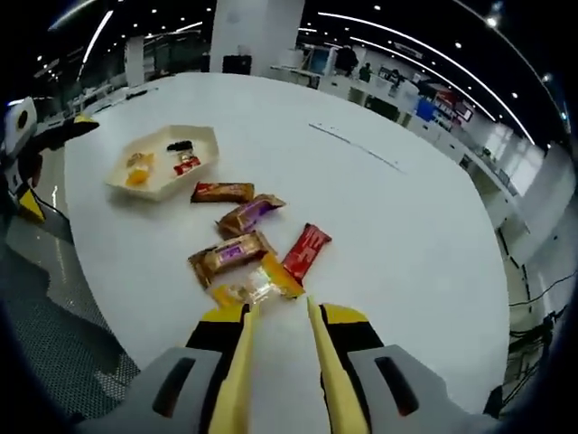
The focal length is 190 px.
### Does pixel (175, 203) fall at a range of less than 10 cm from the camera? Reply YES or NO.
NO

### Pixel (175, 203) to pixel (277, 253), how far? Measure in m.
0.156

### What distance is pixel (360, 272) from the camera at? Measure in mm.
210

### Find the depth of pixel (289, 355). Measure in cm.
14.2

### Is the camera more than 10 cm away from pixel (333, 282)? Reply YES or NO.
YES

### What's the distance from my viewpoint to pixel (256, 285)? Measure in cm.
16.0

